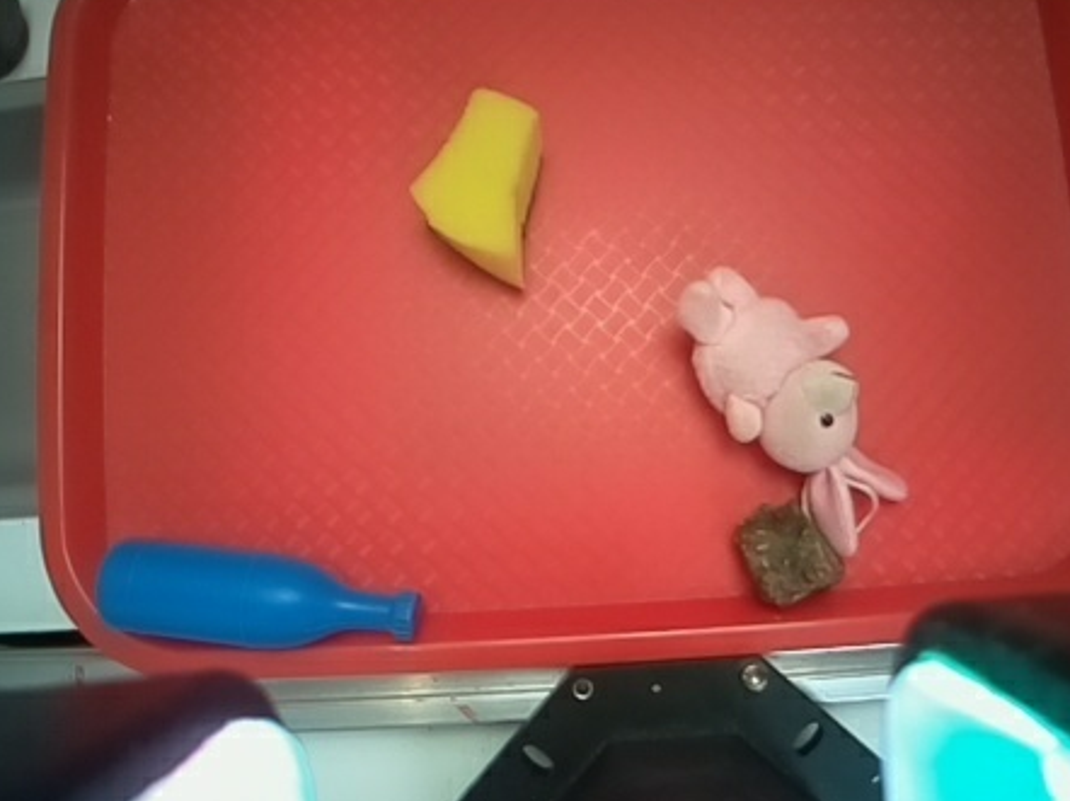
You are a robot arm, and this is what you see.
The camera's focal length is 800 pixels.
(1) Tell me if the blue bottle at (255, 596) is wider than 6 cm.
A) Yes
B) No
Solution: B)
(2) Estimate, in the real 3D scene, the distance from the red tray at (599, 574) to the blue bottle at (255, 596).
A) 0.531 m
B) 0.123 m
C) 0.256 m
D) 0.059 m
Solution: B)
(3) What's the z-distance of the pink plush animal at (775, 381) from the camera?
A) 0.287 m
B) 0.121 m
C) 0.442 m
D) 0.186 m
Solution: A)
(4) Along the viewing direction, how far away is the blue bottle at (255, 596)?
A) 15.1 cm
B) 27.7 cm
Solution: B)
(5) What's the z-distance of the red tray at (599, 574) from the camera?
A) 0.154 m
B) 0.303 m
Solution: B)
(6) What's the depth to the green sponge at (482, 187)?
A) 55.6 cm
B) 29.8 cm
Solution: B)
